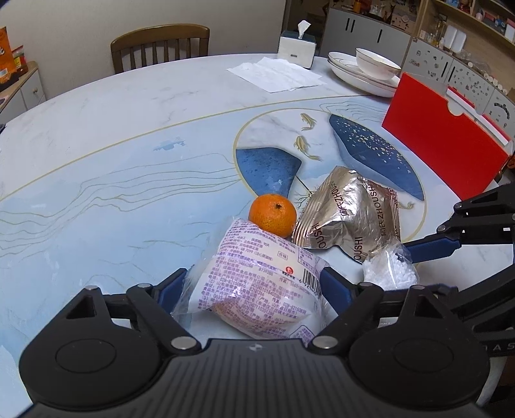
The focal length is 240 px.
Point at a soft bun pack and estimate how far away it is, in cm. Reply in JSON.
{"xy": [257, 289], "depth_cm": 11.6}
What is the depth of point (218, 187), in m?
0.223
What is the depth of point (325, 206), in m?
0.192
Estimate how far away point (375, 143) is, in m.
0.316
